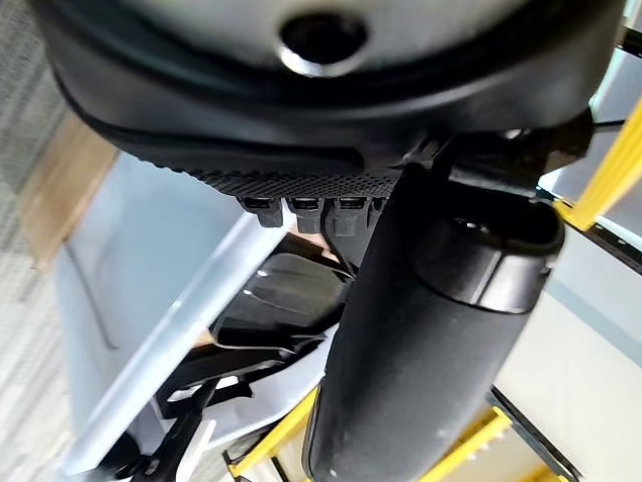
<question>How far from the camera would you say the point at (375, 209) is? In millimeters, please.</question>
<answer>That's 131 millimeters.</answer>
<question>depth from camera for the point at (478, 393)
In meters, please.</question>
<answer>Roughly 0.062 meters from the viewpoint.</answer>
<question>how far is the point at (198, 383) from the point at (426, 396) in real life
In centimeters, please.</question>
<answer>Best guess: 36.3 centimeters.</answer>
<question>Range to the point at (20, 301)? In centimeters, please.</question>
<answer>Depth: 59.4 centimeters.</answer>
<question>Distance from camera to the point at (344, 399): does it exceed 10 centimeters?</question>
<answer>no</answer>
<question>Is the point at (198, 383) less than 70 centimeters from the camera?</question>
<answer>yes</answer>
